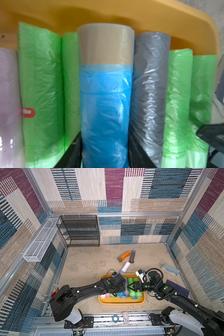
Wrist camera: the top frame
Seen from the camera, the tray @ (120,13) lies at a depth of 9.6 cm.
By my estimate, the green roll @ (40,81) is 8.4 cm from the camera.
Looking through the camera, point (72,147) is about 7.2 cm away.
Straight-line distance, the green roll @ (40,81) to the grey roll @ (150,87): 10.1 cm.
By my estimate, the grey roll @ (150,87) is 8.8 cm from the camera.
The depth of point (202,41) is 15.1 cm.
From the lens, point (11,127) is about 8.4 cm away.
